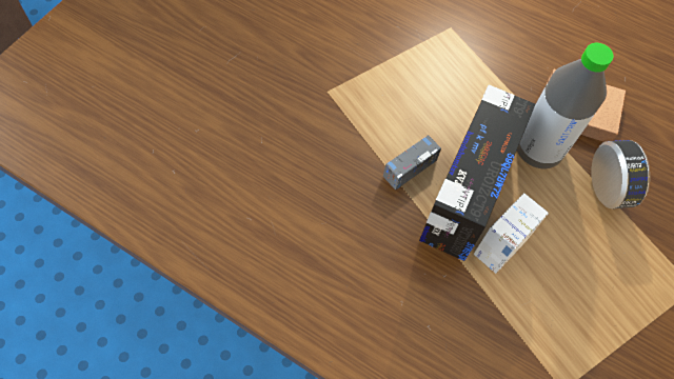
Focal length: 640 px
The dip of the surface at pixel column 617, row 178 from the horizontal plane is 89°.
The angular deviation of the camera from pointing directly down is 27°.
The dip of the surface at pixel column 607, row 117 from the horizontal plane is 0°.
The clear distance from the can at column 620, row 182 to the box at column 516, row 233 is 10.8 centimeters.
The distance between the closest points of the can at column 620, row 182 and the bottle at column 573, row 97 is 2.9 centimeters.
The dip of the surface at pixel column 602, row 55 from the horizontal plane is 0°.
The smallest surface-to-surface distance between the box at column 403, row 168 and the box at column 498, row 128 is 2.2 centimeters.
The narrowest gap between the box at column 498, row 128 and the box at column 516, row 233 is 0.7 centimeters.
